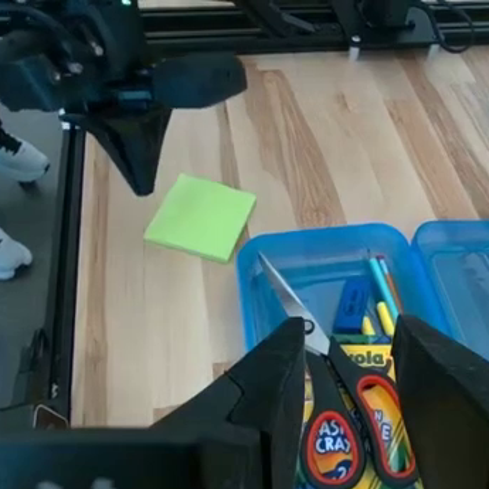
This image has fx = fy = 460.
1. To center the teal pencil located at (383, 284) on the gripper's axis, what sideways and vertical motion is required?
The alignment correction needed for the teal pencil located at (383, 284) in the gripper's frame is 5.4 centimeters right and 9.7 centimeters down.
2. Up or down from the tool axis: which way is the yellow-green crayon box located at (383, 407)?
It's down.
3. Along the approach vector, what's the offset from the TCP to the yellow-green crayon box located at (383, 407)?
Around 14.4 centimeters to go.
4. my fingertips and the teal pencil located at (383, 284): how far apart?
I estimate 27.2 centimeters.
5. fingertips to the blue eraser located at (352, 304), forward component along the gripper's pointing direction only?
23.3 centimeters along the approach axis.
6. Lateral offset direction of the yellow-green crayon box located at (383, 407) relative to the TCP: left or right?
Right!
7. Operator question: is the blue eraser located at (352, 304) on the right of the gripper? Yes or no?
yes
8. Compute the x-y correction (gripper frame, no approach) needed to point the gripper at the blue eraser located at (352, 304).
Move the gripper 2.7 centimeters right and 10.7 centimeters down.
